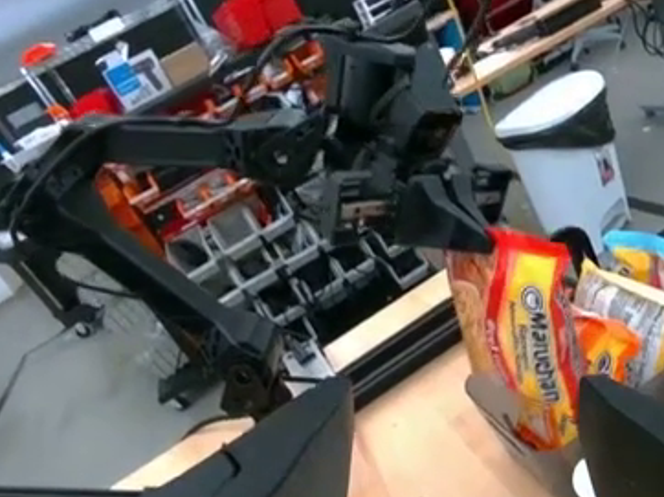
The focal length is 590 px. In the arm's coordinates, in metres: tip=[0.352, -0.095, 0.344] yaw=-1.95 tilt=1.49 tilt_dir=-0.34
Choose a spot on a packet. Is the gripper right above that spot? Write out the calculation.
Packet: at (532, 338)
Where the gripper would land: below the image
Offset right in the image ≈ 0.005 m
Offset up in the image ≈ 0.289 m
Image right, in the arm's axes = (cos(yaw), sin(yaw)) = (cos(-1.95), sin(-1.95)) = (-0.370, -0.929)
Image up, in the arm's axes = (-sin(yaw), cos(yaw)) = (0.929, -0.370)
Move = offset right · image right + offset up · image up = 0.005 · (-0.370, -0.929) + 0.289 · (0.929, -0.370) = (0.267, -0.112) m
Target = tip + move = (0.352, -0.095) + (0.267, -0.112) = (0.619, -0.207) m
Length of the move = √(0.267² + (-0.112)²) = 0.290 m
Lined up (within 0.02 m)? 0.290 ≥ 0.02, so no
